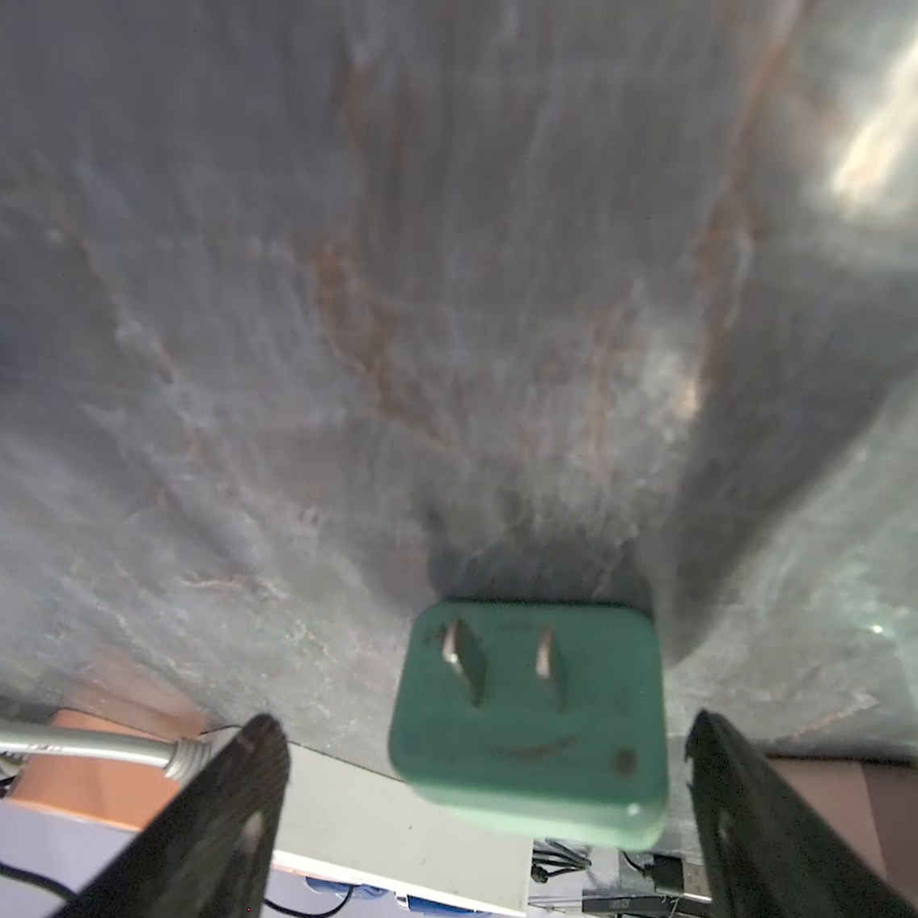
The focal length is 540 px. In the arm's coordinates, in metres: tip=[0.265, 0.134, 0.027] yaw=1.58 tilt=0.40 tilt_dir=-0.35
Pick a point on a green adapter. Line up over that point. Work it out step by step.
Green adapter: pixel (529, 721)
Going straight down, the gripper lands at: (499, 640)
Gap right in the picture ~ 0.007 m
Gap up in the picture ~ 0.019 m (measured parallel to the ground, though from here the point appears below the landing spot)
Picture right, in the arm's axes = (cos(yaw), sin(yaw)) = (cos(1.58), sin(1.58)) = (-0.009, 1.000)
Picture up, in the arm's axes = (-sin(yaw), cos(yaw)) = (-1.000, -0.009)
Move = gap right * picture right + gap up * picture up = 0.007 * (-0.009, 1.000) + 0.019 * (-1.000, -0.009) = (-0.019, 0.007) m
New position = tip + move = (0.265, 0.134) + (-0.019, 0.007) = (0.246, 0.141) m
Length of the move = sqrt((-0.019)**2 + 0.007**2) = 0.02025 m
Lined up before moving (within 0.02 m)? 0.02025 >= 0.02, so no
